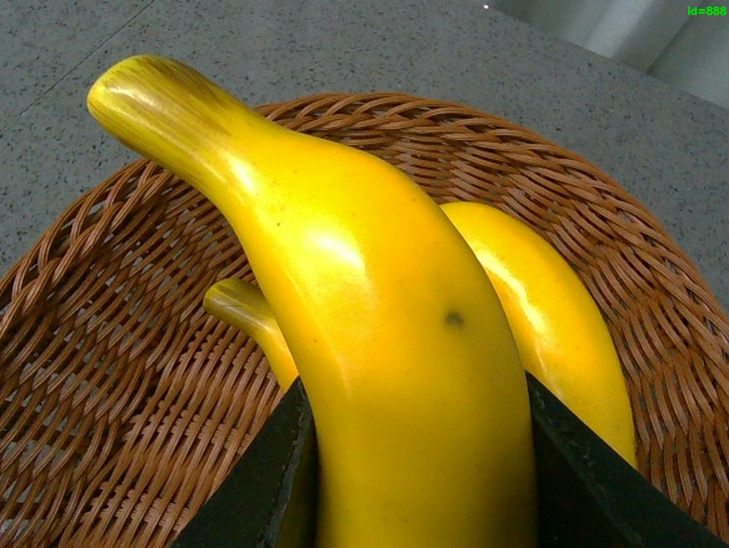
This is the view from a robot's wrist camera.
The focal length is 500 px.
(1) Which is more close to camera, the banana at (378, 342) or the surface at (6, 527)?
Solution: the banana at (378, 342)
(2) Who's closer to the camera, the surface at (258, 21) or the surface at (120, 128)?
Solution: the surface at (120, 128)
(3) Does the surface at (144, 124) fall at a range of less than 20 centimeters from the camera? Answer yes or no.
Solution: yes
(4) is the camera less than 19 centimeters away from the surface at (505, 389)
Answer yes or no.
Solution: yes
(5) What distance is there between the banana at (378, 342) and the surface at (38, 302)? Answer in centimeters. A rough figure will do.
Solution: roughly 13 centimeters
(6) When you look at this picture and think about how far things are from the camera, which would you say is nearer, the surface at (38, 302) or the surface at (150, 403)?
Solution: the surface at (38, 302)
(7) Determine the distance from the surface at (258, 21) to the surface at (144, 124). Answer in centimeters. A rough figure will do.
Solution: roughly 27 centimeters
